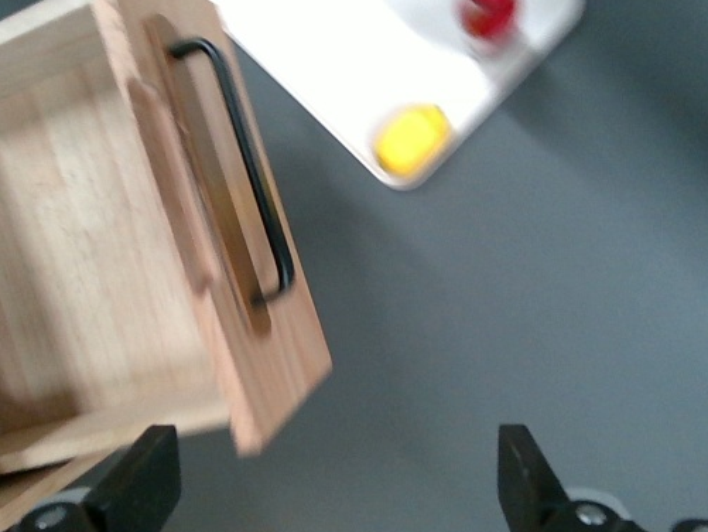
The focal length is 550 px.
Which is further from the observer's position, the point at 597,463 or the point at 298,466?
the point at 298,466

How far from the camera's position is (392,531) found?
647 millimetres

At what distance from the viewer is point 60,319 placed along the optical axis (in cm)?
43.6

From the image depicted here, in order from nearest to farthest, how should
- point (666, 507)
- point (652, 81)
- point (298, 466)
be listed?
point (652, 81)
point (666, 507)
point (298, 466)

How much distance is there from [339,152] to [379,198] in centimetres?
6.6

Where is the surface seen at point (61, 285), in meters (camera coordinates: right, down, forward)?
(-0.230, 0.015, 0.432)

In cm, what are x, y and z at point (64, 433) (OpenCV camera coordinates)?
(-20.6, 11.9, 39.3)

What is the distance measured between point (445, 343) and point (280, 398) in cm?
30.7

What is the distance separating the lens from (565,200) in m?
0.533

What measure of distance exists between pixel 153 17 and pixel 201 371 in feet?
0.797

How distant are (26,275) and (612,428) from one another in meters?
0.567

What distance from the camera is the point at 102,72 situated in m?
0.393

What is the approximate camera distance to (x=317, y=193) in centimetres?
59.5

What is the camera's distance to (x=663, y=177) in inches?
19.98

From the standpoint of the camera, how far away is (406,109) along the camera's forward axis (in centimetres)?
55.2

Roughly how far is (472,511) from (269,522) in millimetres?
253

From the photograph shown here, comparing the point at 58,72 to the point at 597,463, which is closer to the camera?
the point at 58,72

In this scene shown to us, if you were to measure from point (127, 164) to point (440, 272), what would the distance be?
322 millimetres

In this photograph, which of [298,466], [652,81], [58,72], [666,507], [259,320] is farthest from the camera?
[298,466]

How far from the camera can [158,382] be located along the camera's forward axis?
42.1 centimetres

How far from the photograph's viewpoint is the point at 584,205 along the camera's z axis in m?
0.529

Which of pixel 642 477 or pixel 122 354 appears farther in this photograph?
pixel 642 477

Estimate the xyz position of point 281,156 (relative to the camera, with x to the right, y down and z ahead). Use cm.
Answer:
(-7.9, -12.1, 59.9)
